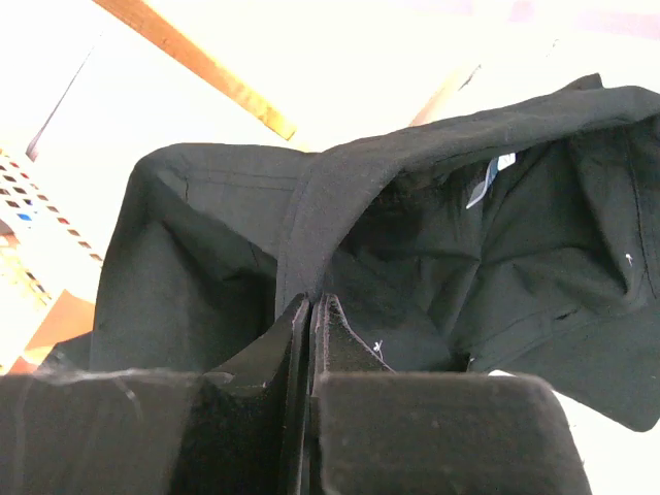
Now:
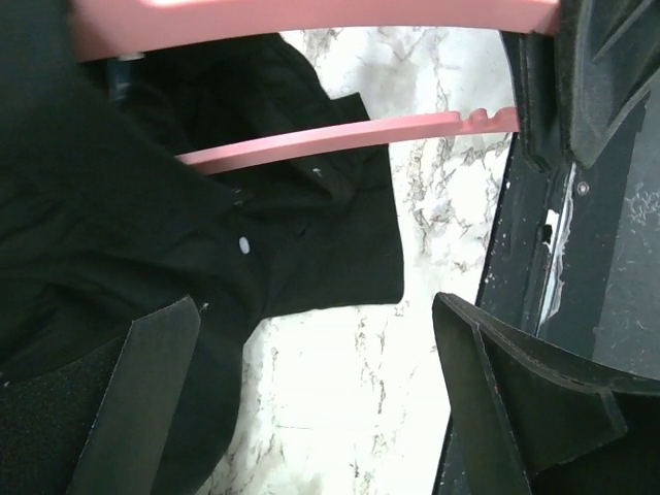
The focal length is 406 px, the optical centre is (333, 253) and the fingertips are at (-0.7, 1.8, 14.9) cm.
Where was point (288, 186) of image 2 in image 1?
[580, 257]
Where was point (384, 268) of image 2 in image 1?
[640, 388]
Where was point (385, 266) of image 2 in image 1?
[643, 387]
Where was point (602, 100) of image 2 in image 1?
out of view
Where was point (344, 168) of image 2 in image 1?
[653, 268]
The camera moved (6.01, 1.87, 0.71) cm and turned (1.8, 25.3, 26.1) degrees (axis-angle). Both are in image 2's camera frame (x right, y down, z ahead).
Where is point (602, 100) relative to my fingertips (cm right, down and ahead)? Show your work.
Match in image 1: out of view, so can't triangulate
Estimated depth ≈ 13.9 cm
Right of the camera ≈ 9.4 cm
Down from the camera ≈ -5.3 cm
Offset = (right, down, depth) − fingertips = (9.4, -5.3, 13.9) − (-0.7, 1.8, 14.9) = (10.1, -7.1, -1.0) cm
Between the fingers? no
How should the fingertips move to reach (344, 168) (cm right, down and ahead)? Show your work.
Match in image 1: (653, 268)
Lens distortion: small
Without the rotation = (653, 268) rotated by (-1.8, -25.3, -26.1) degrees = (413, 197)
Disparity in x = 413 − 344 = 69 px
Pixels from centre = 413 − 333 = 80 px
Depth = (focal length × move right − pixels from centre × move ahead) ÷ disparity = (406 × 6.01 − 80 × 0.71) ÷ 69 = (2440.06 − 56.8) ÷ 69 = 2383.26 ÷ 69 = 34.5 cm
Right of the camera = (x − centre x) × depth ÷ focal length = (344 − 333) × 34.5 ÷ 406 = 0.9 cm
Down from the camera = (y − centre y) × depth ÷ focal length = (168 − 253) × 34.5 ÷ 406 = -7.2 cm
Offset = (right, down, depth) − fingertips = (0.9, -7.2, 34.5) − (-0.7, 1.8, 14.9) = (1.6, -9.0, 19.6) cm
Between the fingers? no
